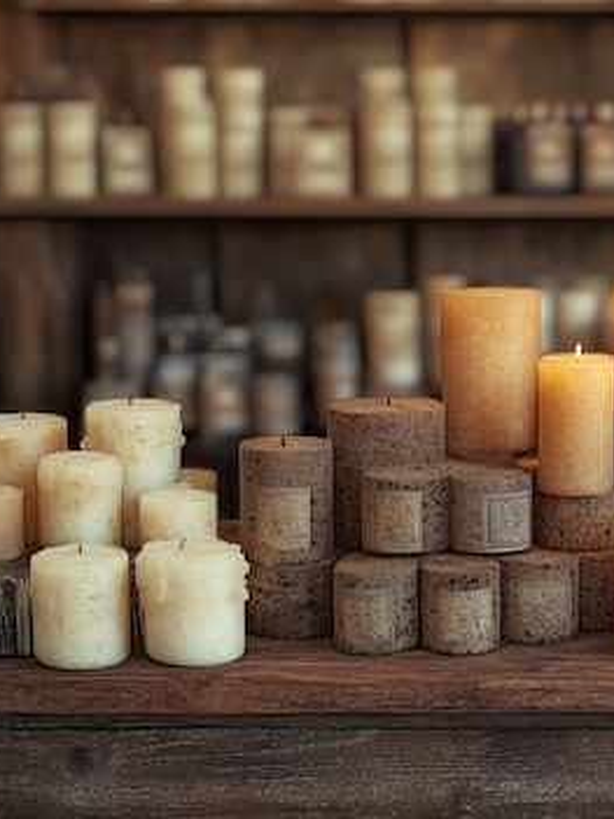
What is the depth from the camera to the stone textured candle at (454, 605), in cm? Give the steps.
Opposite edges: (459, 555), (459, 656)
Real size across the view ≈ 7.9 cm
Size in the image = 656 − 555 = 101 px
Focal length ≈ 1890 px
Depth = focal length × real size / size in the image = 1890 × 7.9 / 101 = 147.8 cm
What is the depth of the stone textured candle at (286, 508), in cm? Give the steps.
Opposite edges: (286, 436), (286, 565)
Real size across the view ≈ 10.4 cm
Size in the image = 565 − 436 = 129 px
Depth = focal length × real size / size in the image = 1890 × 10.4 / 129 = 152.4 cm
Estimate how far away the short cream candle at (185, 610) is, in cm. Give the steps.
Opposite edges: (192, 538), (191, 668)
Real size across the view ≈ 10.0 cm
Size in the image = √((192 − 191)² + (668 − 538)²) = 130 px
Depth = focal length × real size / size in the image = 1890 × 10.0 / 130 = 145.4 cm
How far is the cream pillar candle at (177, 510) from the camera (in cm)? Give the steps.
Opposite edges: (137, 514), (218, 514)
Real size across the view ≈ 6.6 cm
Size in the image = 218 − 137 = 81 px
Depth = focal length × real size / size in the image = 1890 × 6.6 / 81 = 154.0 cm
